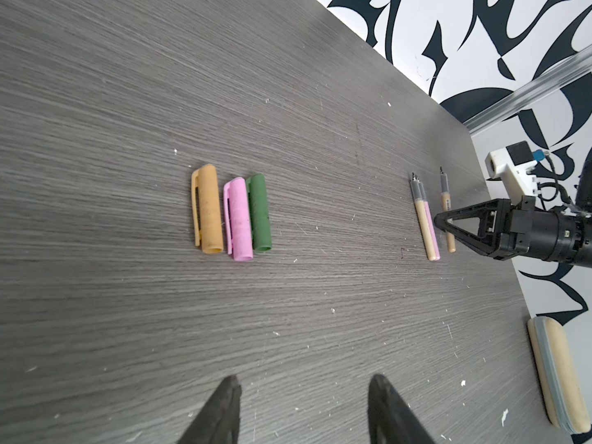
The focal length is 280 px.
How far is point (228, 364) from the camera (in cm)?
17.4
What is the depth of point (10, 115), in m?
0.142
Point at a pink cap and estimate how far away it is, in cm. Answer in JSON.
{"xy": [236, 197], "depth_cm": 20.0}
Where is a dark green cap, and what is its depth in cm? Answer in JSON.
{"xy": [255, 183], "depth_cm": 21.5}
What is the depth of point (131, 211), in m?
0.165
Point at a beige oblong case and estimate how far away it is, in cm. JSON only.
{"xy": [564, 403], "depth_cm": 46.5}
